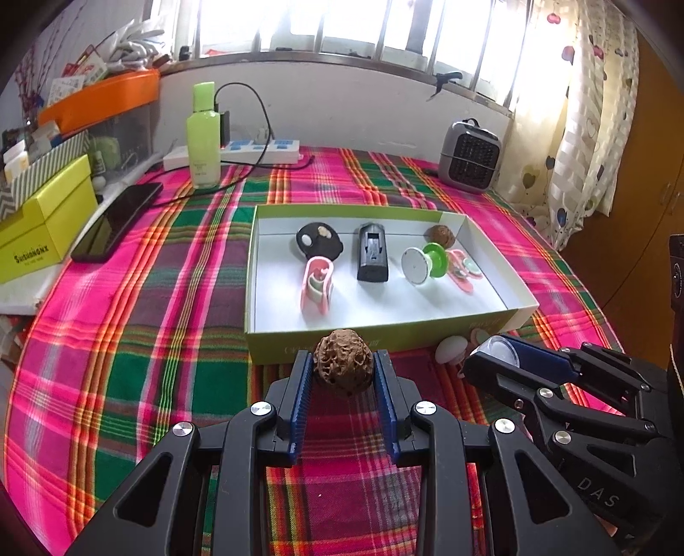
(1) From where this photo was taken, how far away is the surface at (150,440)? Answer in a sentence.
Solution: The camera is separated from the surface at (150,440) by 10.9 cm.
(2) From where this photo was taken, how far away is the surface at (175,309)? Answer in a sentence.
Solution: The camera is separated from the surface at (175,309) by 17.9 cm.
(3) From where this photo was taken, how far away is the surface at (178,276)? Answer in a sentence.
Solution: The camera is separated from the surface at (178,276) by 20.2 cm.
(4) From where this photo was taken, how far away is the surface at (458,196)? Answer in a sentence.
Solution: The camera is separated from the surface at (458,196) by 42.1 cm.
